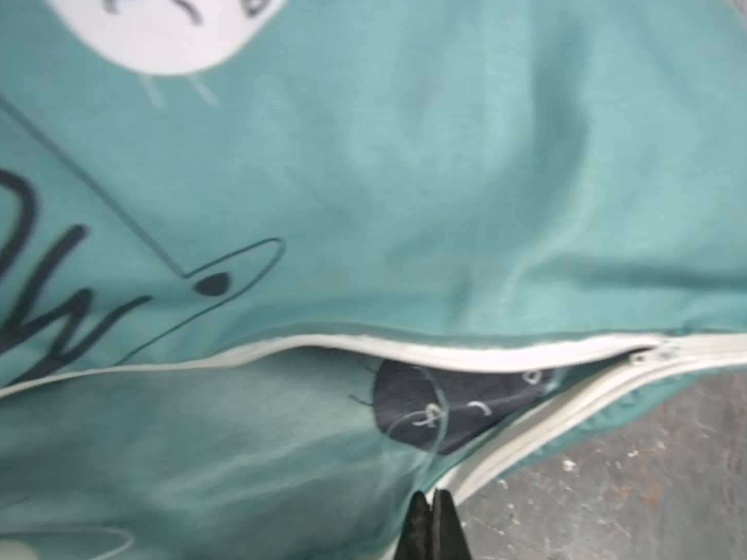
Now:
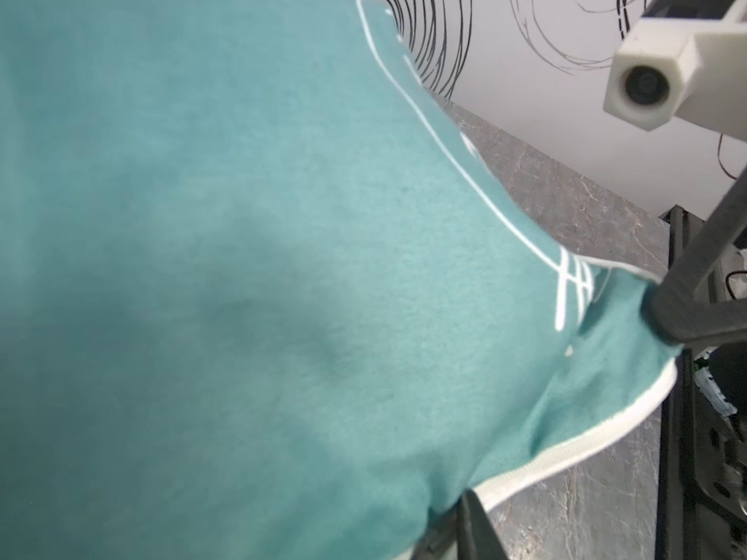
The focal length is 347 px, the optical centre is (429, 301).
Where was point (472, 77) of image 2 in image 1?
hidden
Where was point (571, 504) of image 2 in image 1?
[732, 460]
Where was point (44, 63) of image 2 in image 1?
out of view
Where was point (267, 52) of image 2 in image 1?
out of view
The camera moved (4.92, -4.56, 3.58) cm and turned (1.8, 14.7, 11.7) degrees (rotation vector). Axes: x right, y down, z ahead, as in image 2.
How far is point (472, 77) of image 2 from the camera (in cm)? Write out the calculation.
Same point in image 1: hidden, so can't triangulate
Depth by eye ≈ 50.9 cm
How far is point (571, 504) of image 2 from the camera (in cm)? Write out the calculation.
Same point in image 1: (732, 460)
Lens distortion: small, but non-square pixels can throw off triangulation
Depth by eye ≈ 18.8 cm
